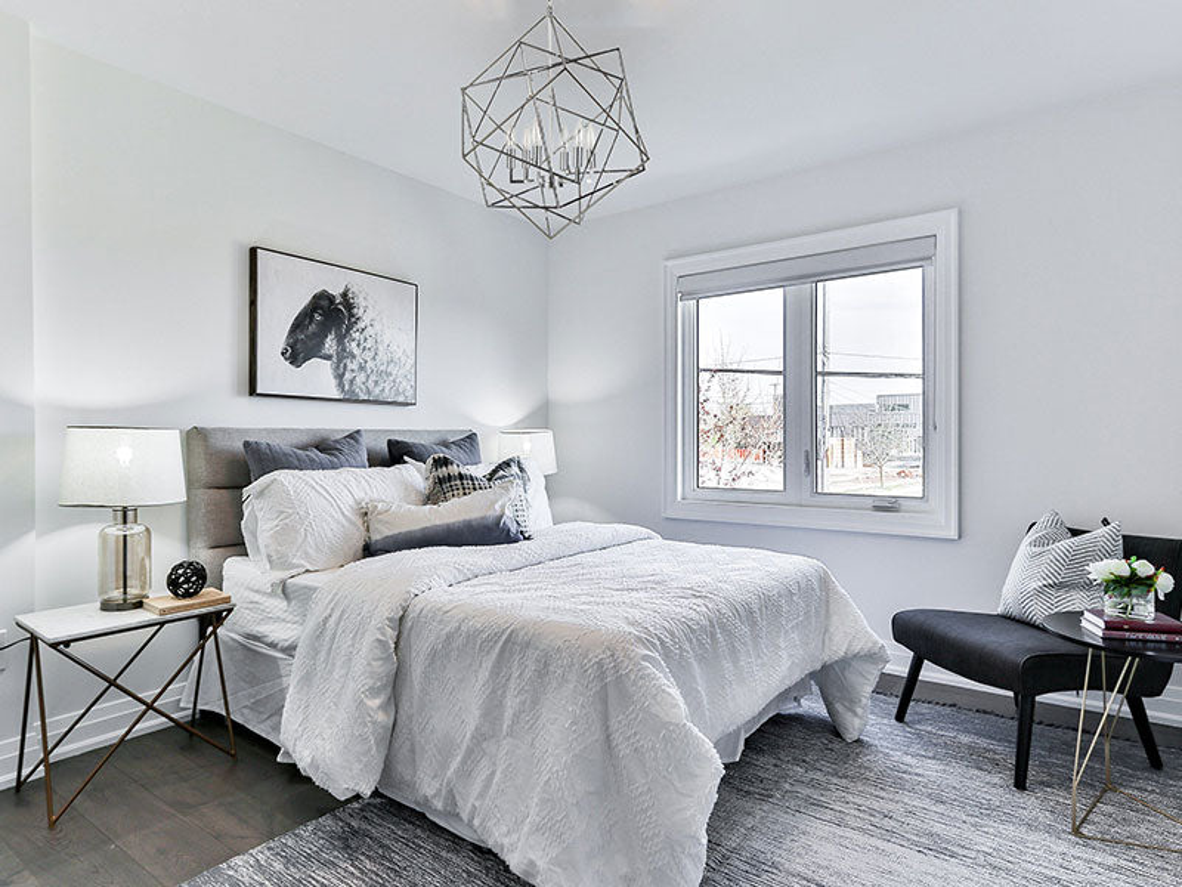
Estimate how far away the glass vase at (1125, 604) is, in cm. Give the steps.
Edges: (1102, 606), (1155, 606)
Real size ≈ 15.6 cm
Size in pixels = 1155 - 1102 = 53 px
Focal length ≈ 730 px
Distance = focal length · real size / size in pixels = 730 · 15.6 / 53 = 214.9 cm
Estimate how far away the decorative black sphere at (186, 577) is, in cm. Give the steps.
Edges: (166, 579), (208, 579)
Real size ≈ 14.3 cm
Size in pixels = 208 - 166 = 42 px
Distance = focal length · real size / size in pixels = 730 · 14.3 / 42 = 248.5 cm
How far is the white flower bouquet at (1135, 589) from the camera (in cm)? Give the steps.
Edges: (1088, 578), (1173, 578)
Real size ≈ 24.8 cm
Size in pixels = 1173 - 1088 = 85 px
Distance = focal length · real size / size in pixels = 730 · 24.8 / 85 = 213.0 cm
